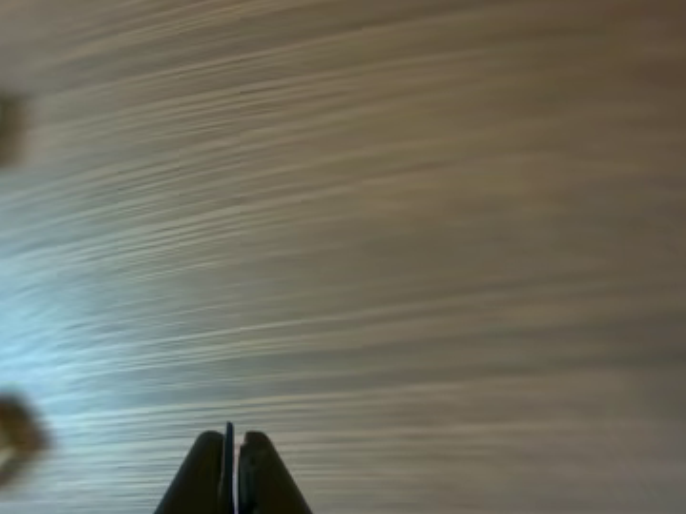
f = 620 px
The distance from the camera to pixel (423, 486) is twenty-one centimetres.
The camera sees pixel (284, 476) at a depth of eight centimetres.
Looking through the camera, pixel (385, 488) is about twenty-one centimetres away.
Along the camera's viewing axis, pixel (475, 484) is twenty centimetres out.
